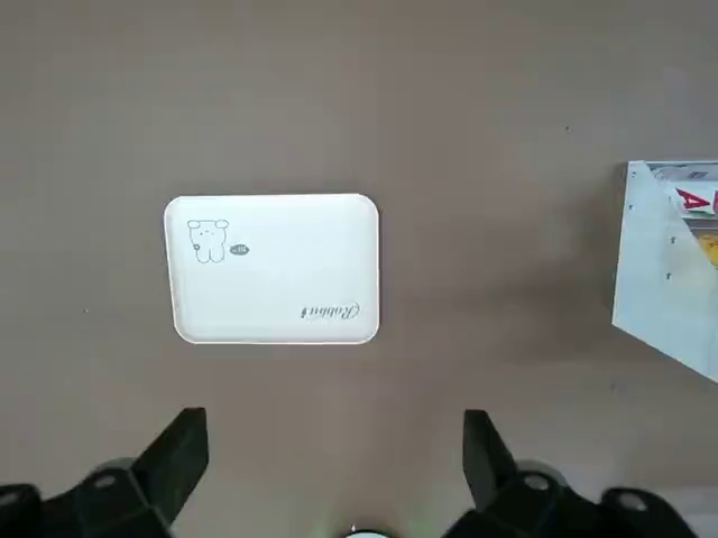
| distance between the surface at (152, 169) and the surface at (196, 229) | 0.104 m |
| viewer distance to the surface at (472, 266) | 0.635 m |
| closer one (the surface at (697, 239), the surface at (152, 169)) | the surface at (697, 239) |
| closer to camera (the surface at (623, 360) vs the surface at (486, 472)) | the surface at (486, 472) |
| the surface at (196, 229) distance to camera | 0.633 m |
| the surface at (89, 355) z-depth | 0.678 m |
